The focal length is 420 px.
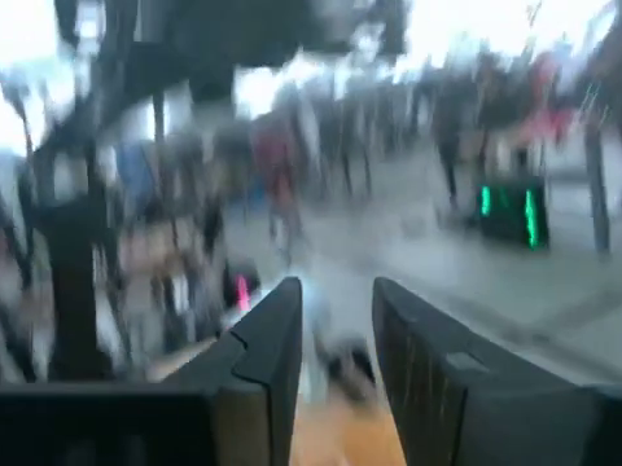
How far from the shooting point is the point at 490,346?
0.224 ft

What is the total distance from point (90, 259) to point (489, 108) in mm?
3652

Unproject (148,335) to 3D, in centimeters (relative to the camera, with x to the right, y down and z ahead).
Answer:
(-101.7, 64.3, 260.5)

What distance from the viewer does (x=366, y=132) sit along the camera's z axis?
3753 millimetres

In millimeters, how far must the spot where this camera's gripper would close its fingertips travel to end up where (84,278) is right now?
540

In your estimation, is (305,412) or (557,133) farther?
(557,133)

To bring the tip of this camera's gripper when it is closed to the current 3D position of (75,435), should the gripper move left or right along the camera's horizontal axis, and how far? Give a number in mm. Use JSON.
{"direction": "left", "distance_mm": 29}

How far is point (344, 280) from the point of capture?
3597mm

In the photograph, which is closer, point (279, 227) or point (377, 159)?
point (279, 227)

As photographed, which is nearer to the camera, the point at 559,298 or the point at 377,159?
the point at 559,298

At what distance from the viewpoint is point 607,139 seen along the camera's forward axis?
3193mm

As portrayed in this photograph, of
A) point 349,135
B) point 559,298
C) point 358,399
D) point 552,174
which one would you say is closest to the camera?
point 358,399

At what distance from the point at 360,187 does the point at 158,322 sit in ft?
6.972

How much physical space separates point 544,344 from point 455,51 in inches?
100.66

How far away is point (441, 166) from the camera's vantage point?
3.763m

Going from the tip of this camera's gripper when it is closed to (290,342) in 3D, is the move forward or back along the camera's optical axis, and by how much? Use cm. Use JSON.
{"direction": "back", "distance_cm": 3.1}

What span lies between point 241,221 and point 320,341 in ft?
9.646

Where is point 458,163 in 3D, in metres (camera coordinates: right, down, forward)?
(1.289, -0.609, 3.700)

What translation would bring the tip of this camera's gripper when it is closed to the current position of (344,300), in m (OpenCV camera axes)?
(0.238, 0.491, 3.058)

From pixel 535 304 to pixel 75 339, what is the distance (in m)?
2.448

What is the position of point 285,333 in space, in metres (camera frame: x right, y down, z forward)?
(-0.005, 0.018, 0.075)

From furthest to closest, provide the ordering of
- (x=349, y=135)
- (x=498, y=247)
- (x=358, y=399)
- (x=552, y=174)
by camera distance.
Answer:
1. (x=349, y=135)
2. (x=498, y=247)
3. (x=552, y=174)
4. (x=358, y=399)

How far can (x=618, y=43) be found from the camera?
3131 mm

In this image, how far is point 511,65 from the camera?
11.148 feet

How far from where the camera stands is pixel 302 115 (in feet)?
11.906

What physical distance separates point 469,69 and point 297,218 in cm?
194.0

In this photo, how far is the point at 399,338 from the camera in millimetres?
84
